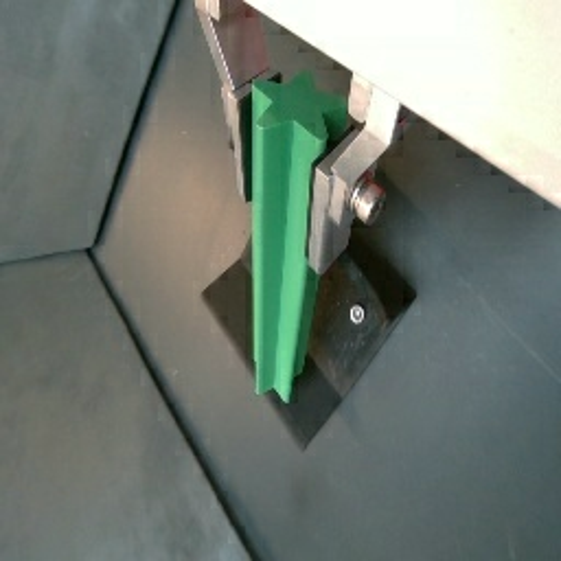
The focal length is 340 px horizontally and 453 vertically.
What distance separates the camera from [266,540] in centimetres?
30.4

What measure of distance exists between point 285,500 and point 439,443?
0.13 m

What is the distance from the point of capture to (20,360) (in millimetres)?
364

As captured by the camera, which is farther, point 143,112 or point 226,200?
point 143,112

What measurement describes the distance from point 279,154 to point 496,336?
0.16 metres

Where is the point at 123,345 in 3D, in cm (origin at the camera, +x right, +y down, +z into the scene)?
(-16.4, 5.3, 37.1)

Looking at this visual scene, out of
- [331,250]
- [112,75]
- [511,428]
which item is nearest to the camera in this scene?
[331,250]

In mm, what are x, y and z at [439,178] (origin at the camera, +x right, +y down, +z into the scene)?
(103, -48, 213)

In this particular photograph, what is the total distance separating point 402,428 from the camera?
23.5cm

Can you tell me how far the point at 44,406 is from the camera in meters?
0.35

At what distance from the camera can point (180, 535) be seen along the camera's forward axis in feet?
1.01

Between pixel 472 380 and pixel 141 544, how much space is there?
11.45 inches

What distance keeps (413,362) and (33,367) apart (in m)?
0.38

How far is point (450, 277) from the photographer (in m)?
0.21

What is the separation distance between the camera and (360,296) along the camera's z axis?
0.24 metres

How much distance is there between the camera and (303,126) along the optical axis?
11.9 centimetres

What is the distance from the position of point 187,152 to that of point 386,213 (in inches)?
7.52

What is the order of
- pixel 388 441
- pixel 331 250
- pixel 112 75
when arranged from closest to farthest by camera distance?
pixel 331 250
pixel 388 441
pixel 112 75

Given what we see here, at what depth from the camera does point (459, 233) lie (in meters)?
0.21

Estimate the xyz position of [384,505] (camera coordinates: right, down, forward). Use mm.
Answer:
(80, 122, 245)

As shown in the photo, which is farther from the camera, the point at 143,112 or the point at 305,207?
the point at 143,112

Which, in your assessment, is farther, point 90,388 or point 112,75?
point 90,388

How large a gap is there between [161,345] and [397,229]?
25.3 cm
